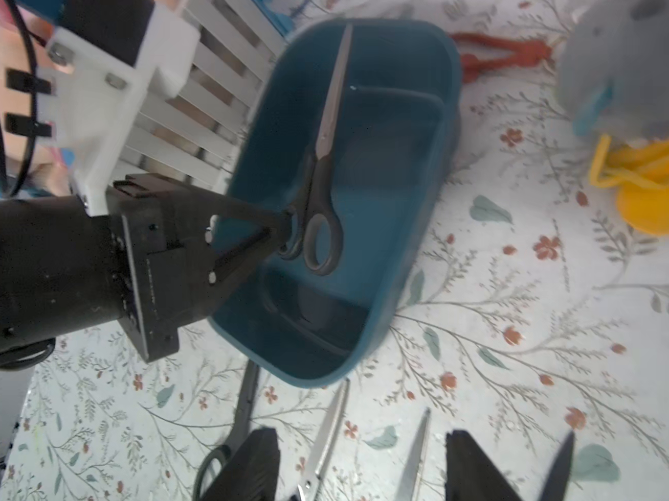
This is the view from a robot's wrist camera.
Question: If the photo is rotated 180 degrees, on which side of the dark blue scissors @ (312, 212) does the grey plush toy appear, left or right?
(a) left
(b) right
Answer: (a)

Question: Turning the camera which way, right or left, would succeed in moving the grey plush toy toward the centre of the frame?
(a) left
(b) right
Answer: (b)

